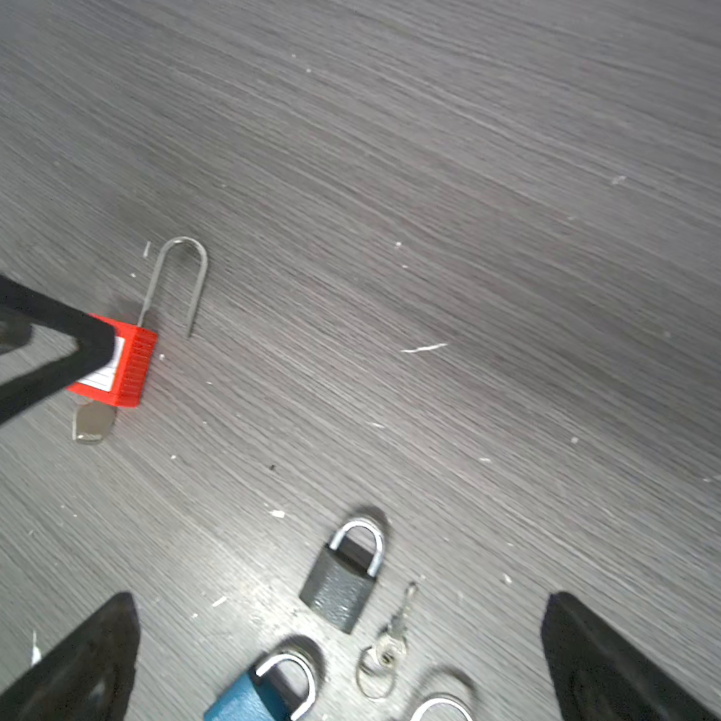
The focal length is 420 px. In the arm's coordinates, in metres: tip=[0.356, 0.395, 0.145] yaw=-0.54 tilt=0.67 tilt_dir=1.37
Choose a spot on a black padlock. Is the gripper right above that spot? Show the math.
Black padlock: at (340, 581)
Going straight down, the gripper lands at: (406, 519)
Error right in the picture ≈ -0.032 m
Error up in the picture ≈ -0.027 m
Picture right, in the arm's axes = (cos(yaw), sin(yaw)) = (cos(-0.54), sin(-0.54)) = (0.858, -0.514)
Picture up, in the arm's axes = (-sin(yaw), cos(yaw)) = (0.514, 0.858)
Move = error right × picture right + error up × picture up = -0.032 × (0.858, -0.514) + (-0.027) × (0.514, 0.858) = (-0.041, -0.007) m
New position = tip + move = (0.356, 0.395) + (-0.041, -0.007) = (0.315, 0.388) m
Distance to move = √((-0.041)² + (-0.007)²) = 0.042 m
Lined up (within 0.02 m)? 0.042 ≥ 0.02, so no
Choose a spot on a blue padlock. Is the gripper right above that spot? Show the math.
Blue padlock: at (249, 715)
Going straight down, the gripper lands at: (406, 519)
Error right in the picture ≈ -0.078 m
Error up in the picture ≈ -0.089 m
Picture right, in the arm's axes = (cos(yaw), sin(yaw)) = (cos(-0.54), sin(-0.54)) = (0.858, -0.514)
Picture up, in the arm's axes = (-sin(yaw), cos(yaw)) = (0.514, 0.858)
Move = error right × picture right + error up × picture up = -0.078 × (0.858, -0.514) + (-0.089) × (0.514, 0.858) = (-0.113, -0.036) m
New position = tip + move = (0.356, 0.395) + (-0.113, -0.036) = (0.243, 0.359) m
Distance to move = √((-0.113)² + (-0.036)²) = 0.119 m
Lined up (within 0.02 m)? 0.119 ≥ 0.02, so no
